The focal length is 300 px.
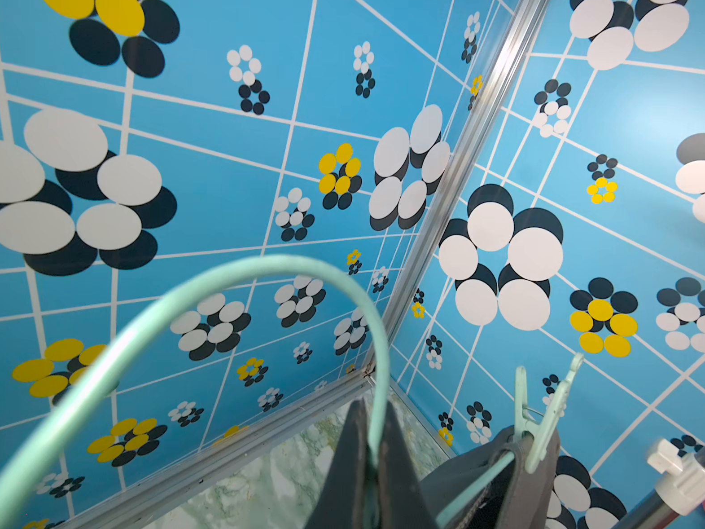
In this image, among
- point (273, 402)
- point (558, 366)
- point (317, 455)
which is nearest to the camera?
point (558, 366)

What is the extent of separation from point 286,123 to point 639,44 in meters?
0.518

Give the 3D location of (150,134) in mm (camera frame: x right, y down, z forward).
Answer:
(-182, -111, 276)

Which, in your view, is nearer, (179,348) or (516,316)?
(179,348)

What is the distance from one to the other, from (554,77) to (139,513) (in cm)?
91.0

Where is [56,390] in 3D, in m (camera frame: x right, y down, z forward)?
(-0.326, 0.128, 0.357)

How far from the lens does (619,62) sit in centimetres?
41.9

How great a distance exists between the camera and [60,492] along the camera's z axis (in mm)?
438

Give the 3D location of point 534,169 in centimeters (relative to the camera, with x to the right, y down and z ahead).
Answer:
(32.8, -16.0, 51.9)

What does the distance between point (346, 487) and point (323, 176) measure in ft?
1.275

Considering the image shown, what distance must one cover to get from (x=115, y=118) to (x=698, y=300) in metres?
0.714

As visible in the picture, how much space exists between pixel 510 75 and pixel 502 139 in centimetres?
10.3

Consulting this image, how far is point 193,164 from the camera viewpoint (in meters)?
0.310

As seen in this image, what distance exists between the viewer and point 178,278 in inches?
14.64

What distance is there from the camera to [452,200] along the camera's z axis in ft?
2.031

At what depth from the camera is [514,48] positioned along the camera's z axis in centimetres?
49.0

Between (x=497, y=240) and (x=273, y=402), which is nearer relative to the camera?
(x=497, y=240)

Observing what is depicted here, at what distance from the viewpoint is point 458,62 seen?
45.8 centimetres

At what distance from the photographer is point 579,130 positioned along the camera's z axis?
1.529ft

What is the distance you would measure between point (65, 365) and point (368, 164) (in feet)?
1.417

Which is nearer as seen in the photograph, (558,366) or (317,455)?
(558,366)

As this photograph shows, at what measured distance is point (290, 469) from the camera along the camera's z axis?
56.4cm

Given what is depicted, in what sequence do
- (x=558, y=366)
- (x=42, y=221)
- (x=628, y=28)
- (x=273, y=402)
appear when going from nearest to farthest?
(x=42, y=221) → (x=628, y=28) → (x=558, y=366) → (x=273, y=402)
